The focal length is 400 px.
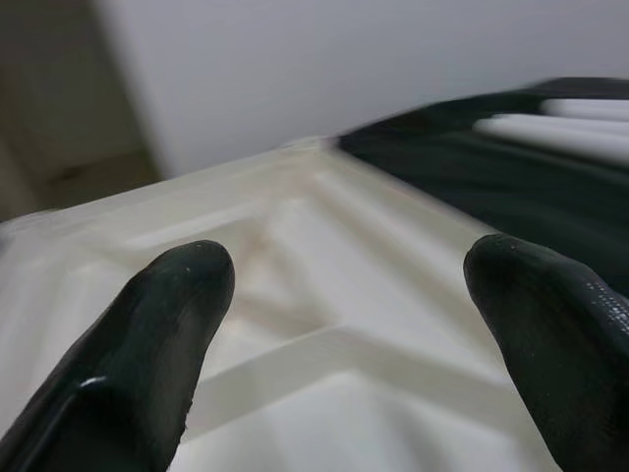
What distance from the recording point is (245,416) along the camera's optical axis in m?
0.194

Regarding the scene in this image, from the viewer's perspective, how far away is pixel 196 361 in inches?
3.15

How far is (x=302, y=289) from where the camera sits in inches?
11.07

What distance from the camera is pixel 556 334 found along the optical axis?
0.068 m

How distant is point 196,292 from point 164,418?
2.3cm

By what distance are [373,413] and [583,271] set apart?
0.143m

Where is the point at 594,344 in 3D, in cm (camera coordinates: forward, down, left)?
(6.0, 1.6, -4.1)

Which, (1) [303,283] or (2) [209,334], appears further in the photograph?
(1) [303,283]

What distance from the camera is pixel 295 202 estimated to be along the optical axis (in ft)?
1.358

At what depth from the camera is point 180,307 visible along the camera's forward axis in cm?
7.1

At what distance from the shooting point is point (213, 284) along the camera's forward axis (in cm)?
8.7

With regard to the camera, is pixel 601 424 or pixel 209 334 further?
pixel 209 334

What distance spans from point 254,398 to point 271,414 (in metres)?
0.012

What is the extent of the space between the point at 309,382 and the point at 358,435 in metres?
0.037

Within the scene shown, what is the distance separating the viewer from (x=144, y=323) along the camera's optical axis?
6.3 cm

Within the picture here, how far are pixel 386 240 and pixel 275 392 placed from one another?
0.149 m

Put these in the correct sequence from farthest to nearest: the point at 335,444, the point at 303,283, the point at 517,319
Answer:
the point at 303,283 → the point at 335,444 → the point at 517,319

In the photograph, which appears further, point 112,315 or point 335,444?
point 335,444

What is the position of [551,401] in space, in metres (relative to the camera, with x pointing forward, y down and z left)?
(0.071, 0.029, -0.041)

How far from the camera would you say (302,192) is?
42.7 centimetres

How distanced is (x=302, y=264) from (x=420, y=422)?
15.9 cm

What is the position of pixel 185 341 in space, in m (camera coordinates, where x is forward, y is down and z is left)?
(0.072, 0.019, 0.024)

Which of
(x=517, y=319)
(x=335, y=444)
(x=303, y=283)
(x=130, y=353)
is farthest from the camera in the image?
(x=303, y=283)
